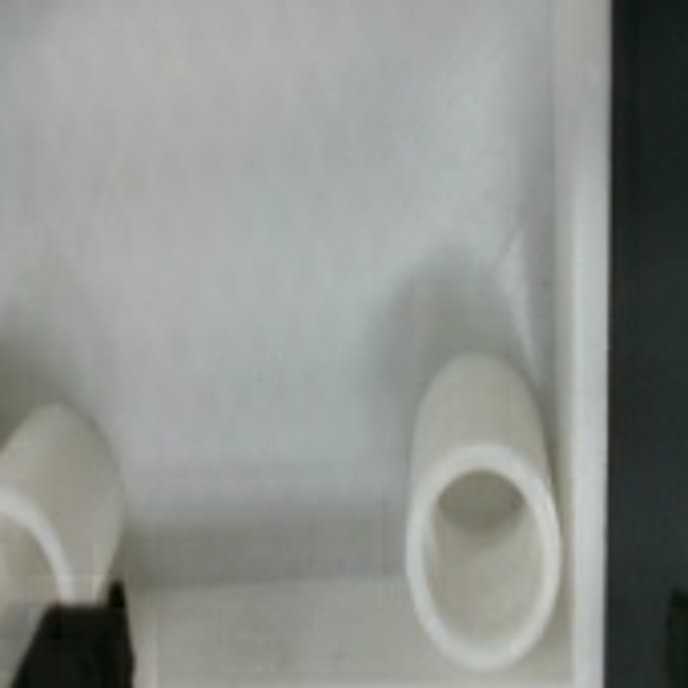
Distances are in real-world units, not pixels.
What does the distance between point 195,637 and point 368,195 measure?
7.9cm

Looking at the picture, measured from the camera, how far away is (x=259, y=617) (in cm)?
16.8

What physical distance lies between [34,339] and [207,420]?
46 millimetres

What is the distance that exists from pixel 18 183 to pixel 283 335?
0.225 feet

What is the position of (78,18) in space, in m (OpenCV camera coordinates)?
(-0.062, -0.043, 0.148)

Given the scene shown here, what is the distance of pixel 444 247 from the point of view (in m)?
0.15

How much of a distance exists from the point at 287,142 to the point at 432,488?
0.186 ft

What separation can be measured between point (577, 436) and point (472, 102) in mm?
47

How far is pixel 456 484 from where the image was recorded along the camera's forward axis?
15.9 centimetres

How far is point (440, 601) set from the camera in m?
0.14

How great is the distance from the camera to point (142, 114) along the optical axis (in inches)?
5.95

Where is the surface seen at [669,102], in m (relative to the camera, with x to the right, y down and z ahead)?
(0.072, -0.030, 0.139)

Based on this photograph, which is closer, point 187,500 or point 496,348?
point 496,348

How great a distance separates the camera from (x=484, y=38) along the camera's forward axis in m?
0.14

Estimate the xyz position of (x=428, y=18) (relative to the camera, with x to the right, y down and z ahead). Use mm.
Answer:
(19, -40, 138)

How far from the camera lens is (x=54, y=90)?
0.15 m

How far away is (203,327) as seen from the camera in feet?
0.54

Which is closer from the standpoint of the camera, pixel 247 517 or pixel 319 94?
pixel 319 94

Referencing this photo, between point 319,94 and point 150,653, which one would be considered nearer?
point 319,94

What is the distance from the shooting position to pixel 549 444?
151 millimetres
